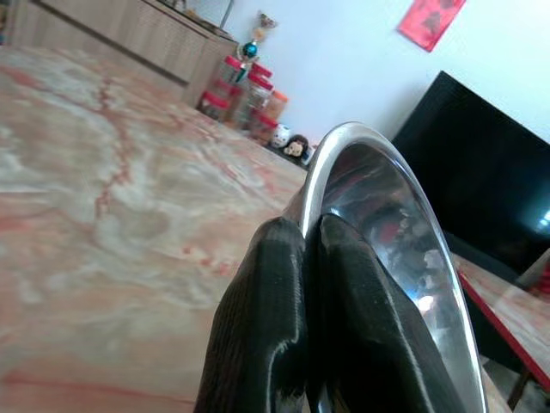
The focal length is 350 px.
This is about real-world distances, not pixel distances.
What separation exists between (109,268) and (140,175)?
0.597ft

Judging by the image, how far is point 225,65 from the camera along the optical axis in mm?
1321

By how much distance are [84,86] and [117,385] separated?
558mm

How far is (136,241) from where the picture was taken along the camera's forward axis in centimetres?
33.3

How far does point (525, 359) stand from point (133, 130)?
798mm

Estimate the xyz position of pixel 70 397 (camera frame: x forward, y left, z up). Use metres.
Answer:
(0.197, 0.118, -0.107)

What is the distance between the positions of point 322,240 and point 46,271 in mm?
256

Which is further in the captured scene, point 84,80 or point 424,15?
point 424,15

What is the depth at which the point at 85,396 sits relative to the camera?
201 mm

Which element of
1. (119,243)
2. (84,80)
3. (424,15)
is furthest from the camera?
(424,15)

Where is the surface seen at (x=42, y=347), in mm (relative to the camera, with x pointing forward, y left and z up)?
(212, 143, -85)

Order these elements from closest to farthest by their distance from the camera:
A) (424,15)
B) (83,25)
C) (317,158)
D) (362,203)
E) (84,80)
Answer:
(317,158) < (362,203) < (84,80) < (83,25) < (424,15)

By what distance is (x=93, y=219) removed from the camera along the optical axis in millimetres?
328

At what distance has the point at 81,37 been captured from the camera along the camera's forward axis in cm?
103.4

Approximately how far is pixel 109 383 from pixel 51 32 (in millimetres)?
1177

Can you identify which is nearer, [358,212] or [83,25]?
[358,212]

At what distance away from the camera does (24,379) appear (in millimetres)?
194

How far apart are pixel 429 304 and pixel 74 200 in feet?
1.055

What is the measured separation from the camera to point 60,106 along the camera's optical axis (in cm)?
49.5

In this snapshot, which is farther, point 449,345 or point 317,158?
point 449,345

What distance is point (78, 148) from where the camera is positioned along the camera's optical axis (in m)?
0.422

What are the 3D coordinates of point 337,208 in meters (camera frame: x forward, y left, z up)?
(0.166, -0.028, -0.001)

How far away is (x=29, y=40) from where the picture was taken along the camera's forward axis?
3.419 feet
